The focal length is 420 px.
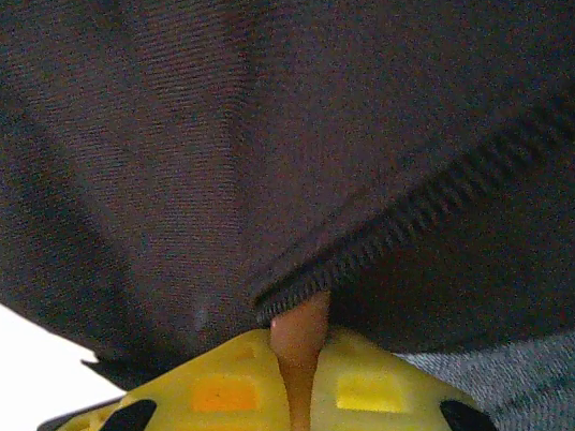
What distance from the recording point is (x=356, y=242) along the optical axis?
0.07 m

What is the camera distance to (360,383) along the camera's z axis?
0.238ft

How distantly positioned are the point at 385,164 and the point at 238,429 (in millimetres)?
44

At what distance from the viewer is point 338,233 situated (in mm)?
69

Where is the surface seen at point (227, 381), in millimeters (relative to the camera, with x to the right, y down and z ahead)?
(-10, 28, 73)

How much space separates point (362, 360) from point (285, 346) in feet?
0.05

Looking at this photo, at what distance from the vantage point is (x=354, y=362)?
76mm

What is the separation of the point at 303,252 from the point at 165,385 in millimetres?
31

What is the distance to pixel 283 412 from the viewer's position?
0.205 feet

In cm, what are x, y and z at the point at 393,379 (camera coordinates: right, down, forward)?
(1.8, 2.7, 7.1)

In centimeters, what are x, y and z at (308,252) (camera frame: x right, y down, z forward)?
(0.4, 0.6, 7.3)

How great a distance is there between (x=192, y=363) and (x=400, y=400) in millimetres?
36

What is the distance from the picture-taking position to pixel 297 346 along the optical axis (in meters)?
0.08

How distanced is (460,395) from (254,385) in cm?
3.3

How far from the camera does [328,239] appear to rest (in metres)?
0.07

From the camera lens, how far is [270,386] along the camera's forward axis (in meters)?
0.07

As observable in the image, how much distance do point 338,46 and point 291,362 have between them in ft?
0.18

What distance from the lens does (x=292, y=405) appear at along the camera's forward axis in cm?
8.3
